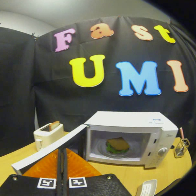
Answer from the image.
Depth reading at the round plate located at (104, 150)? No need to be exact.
~48 cm.
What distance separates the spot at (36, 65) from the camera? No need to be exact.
~99 cm.
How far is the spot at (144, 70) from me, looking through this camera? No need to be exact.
~74 cm.
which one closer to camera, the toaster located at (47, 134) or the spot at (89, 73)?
The toaster located at (47, 134).
